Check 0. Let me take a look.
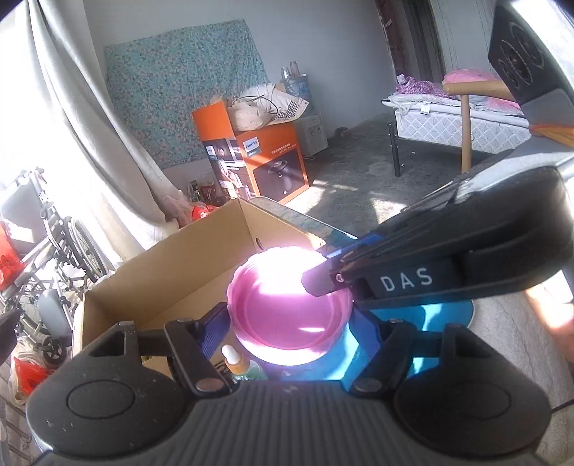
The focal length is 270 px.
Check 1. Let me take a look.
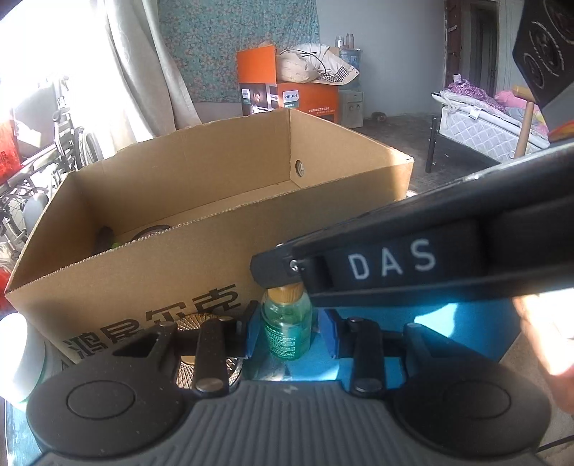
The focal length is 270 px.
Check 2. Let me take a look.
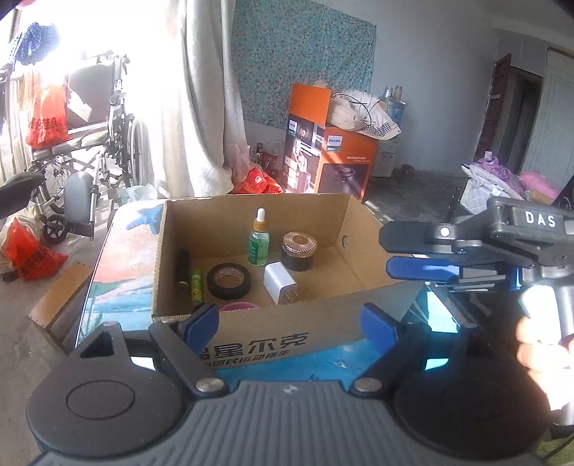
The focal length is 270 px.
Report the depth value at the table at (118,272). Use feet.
1.3 ft

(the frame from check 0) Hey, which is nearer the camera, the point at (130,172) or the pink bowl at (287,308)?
the pink bowl at (287,308)

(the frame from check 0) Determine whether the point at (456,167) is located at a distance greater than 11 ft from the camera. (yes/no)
no

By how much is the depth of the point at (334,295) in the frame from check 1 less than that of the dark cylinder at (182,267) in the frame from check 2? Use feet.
1.1 ft

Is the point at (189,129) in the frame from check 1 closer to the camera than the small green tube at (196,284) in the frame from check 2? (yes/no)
yes

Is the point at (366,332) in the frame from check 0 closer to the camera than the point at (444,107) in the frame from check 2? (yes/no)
yes

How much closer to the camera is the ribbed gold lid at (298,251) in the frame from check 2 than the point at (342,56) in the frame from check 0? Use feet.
6.5 ft

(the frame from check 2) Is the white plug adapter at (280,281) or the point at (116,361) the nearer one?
the point at (116,361)

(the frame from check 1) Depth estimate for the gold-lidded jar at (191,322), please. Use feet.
0.5 ft

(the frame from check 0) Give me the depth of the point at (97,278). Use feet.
4.1 ft

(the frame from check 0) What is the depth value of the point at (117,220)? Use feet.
3.9 ft

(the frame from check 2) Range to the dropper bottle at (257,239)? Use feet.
1.4 ft

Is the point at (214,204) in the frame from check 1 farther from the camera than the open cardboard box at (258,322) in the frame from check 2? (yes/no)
yes

